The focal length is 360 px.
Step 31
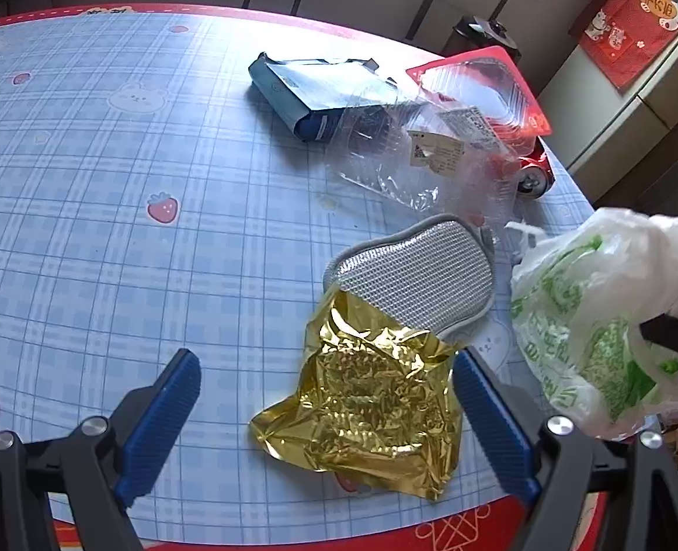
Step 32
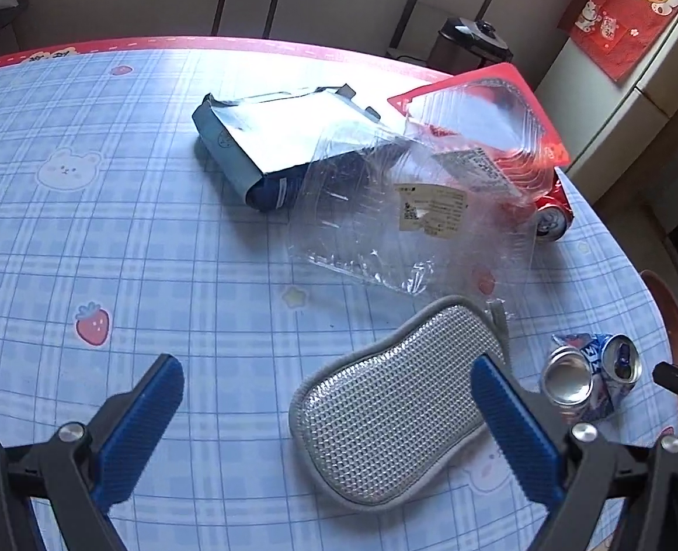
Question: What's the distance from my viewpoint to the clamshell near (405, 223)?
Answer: 25.9 cm

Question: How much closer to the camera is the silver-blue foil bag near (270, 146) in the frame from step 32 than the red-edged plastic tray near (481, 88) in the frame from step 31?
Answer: 5.6 cm

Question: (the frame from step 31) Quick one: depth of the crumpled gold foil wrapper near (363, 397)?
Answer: 21.1 cm

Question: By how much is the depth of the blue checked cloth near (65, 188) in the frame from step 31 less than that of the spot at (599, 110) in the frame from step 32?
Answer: 89.1 cm

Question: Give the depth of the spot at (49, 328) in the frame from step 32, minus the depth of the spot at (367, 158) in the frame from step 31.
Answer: -13.8 cm

